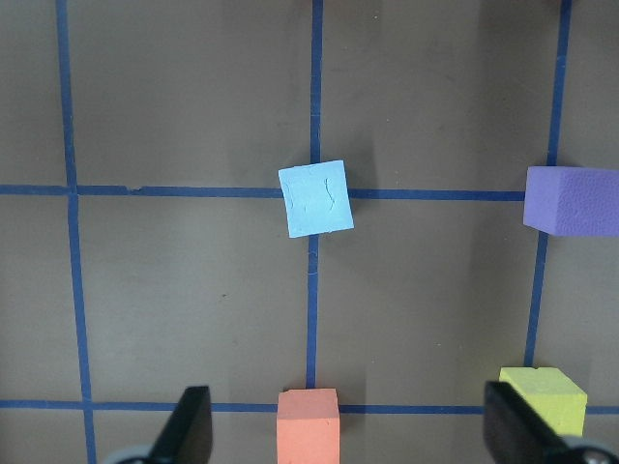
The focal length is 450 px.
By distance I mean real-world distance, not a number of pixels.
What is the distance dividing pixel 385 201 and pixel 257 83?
171 millimetres

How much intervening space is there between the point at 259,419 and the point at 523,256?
13.15 inches

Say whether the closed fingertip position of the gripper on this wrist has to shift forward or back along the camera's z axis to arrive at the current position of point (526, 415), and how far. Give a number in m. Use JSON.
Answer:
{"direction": "back", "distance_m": 0.039}

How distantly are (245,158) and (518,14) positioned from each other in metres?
0.296

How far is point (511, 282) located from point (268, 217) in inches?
10.39

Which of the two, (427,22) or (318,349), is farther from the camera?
(318,349)

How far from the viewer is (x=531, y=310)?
0.479 meters

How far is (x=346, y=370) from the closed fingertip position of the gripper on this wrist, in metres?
0.343

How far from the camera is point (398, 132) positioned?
446 mm

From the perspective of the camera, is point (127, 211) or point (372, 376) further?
point (372, 376)

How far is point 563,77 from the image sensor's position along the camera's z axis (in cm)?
43.7

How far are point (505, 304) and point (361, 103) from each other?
0.849 feet

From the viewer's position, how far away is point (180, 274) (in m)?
0.469

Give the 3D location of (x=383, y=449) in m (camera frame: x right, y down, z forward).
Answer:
(0.081, 0.246, 0.507)

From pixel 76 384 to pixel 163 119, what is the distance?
302 millimetres

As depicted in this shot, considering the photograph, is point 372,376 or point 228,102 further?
point 372,376

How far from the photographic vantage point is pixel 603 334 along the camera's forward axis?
48.5 cm

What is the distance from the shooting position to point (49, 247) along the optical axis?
46.3 cm

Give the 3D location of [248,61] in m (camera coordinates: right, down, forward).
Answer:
(-0.061, -0.164, 0.432)

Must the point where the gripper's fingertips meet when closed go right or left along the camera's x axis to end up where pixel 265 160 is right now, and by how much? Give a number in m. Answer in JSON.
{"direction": "left", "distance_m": 0.058}

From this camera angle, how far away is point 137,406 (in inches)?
19.48

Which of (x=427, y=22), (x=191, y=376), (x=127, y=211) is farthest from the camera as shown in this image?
(x=191, y=376)

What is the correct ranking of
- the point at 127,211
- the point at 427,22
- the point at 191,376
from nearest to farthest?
the point at 427,22
the point at 127,211
the point at 191,376

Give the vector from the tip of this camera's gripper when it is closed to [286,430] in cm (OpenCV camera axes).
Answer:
(-3.6, 13.5, 27.7)

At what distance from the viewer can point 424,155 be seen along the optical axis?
0.450 meters

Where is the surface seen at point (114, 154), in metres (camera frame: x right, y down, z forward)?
(-0.195, -0.077, 0.446)

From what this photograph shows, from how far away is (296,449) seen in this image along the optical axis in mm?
440
